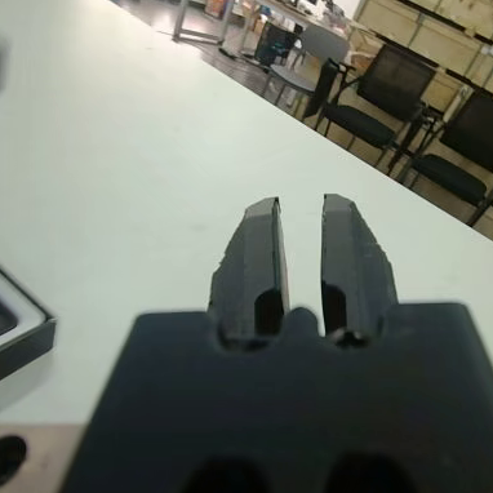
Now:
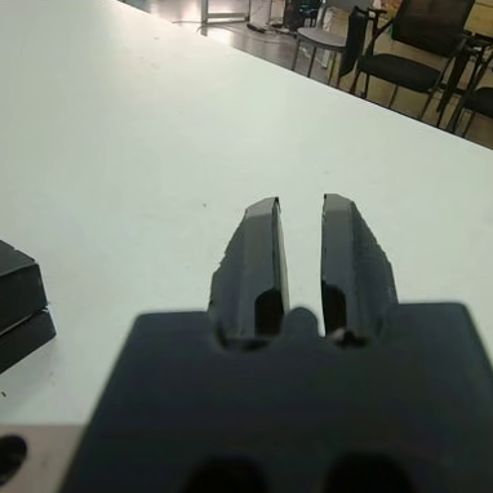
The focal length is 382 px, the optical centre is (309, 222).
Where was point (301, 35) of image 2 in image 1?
[273, 71]
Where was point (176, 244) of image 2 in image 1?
[174, 264]
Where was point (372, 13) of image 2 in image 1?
[342, 67]
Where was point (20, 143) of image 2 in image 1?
[8, 130]
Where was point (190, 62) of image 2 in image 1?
[182, 80]
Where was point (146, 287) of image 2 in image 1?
[146, 305]
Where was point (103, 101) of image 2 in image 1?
[97, 102]
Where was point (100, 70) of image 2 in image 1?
[92, 68]
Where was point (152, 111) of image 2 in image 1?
[147, 122]
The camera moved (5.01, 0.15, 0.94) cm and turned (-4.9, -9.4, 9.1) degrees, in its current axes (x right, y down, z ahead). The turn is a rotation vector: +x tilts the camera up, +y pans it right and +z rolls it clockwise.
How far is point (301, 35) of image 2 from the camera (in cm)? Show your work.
Same point in image 1: (273, 71)
Lens distortion: small
Without the rotation = (273, 71) rotated by (4.9, 9.4, -9.1) degrees = (309, 36)
Parallax in x = 309 − 301 = 8 px, too small to triangulate
Depth ≈ 237.4 cm
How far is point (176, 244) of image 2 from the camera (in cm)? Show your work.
Same point in image 1: (174, 264)
Lens distortion: small
Without the rotation = (174, 264) rotated by (4.9, 9.4, -9.1) degrees = (247, 245)
Parallax in x = 247 − 176 = 71 px
Pixels from centre = 247 − 309 = -62 px
Depth = (focal length × move right − pixels from centre × move ahead) ÷ parallax = (382 × 5.01 − (-62) × 0.94) ÷ 71 = (1913.82 − (-58.28)) ÷ 71 = 1972.1 ÷ 71 = 27.8 cm
